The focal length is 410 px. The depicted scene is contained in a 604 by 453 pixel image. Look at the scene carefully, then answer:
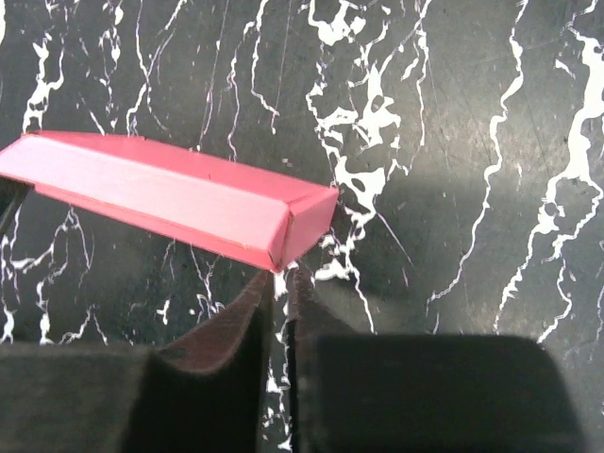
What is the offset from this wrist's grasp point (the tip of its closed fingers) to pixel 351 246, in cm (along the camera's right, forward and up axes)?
(3.5, 7.6, 0.8)

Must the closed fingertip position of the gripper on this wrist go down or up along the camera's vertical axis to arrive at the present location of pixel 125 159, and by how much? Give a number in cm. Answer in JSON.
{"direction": "up", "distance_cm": 4.6}

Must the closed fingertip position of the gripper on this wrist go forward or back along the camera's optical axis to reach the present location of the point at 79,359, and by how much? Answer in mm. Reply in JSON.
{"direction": "back", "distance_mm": 111}

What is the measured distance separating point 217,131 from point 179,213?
10.5cm

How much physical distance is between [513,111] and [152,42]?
0.20m

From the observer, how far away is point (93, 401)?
1.54 inches

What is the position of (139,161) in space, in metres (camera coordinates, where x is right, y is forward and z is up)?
(-0.064, 0.161, 0.025)

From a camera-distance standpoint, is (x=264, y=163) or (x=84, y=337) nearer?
(x=264, y=163)

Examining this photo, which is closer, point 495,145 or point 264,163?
point 495,145

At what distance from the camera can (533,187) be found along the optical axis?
198 mm

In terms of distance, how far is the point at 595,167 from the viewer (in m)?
0.19

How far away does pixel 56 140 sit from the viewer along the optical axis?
174mm

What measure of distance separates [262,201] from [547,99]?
0.482 feet

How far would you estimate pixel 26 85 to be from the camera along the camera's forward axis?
0.884 ft

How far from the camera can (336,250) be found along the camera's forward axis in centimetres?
22.7

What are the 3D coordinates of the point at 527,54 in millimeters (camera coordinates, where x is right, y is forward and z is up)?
(106, 193, 81)

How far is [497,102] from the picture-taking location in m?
0.20

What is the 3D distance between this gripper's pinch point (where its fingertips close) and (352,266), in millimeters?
85

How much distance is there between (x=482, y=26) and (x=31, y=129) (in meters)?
0.28

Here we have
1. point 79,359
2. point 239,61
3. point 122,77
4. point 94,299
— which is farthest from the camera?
point 94,299

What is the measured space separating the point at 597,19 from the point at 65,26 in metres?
0.29

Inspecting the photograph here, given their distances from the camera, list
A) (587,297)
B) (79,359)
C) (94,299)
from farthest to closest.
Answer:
(94,299), (587,297), (79,359)

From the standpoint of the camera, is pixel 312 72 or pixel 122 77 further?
pixel 122 77

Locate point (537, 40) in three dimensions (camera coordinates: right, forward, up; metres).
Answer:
(0.110, 0.191, 0.087)

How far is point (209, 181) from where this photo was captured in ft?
0.50

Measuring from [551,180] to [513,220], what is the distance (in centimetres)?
2.5

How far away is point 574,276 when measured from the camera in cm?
19.8
